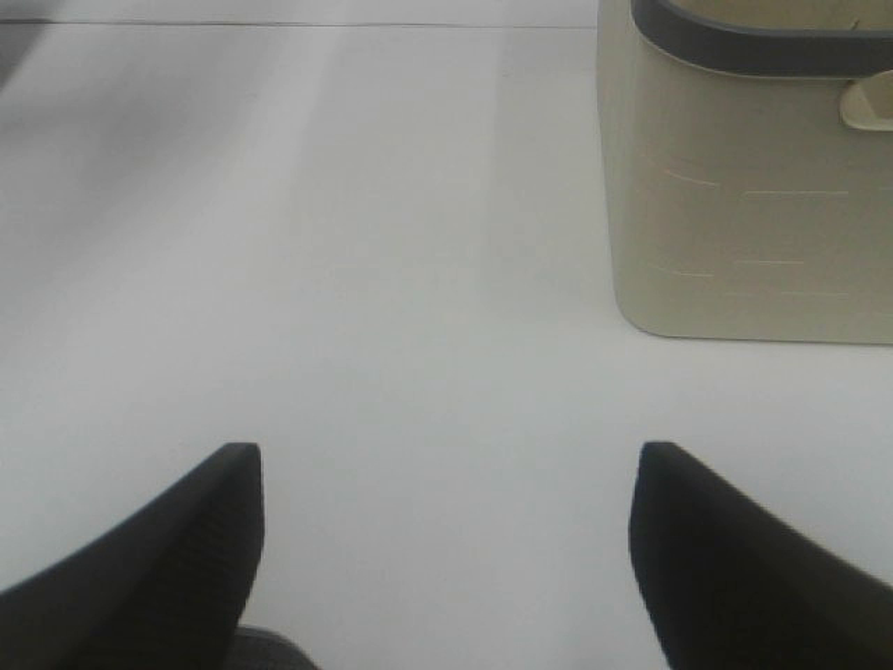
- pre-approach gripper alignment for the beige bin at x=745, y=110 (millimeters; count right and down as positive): 128, -45
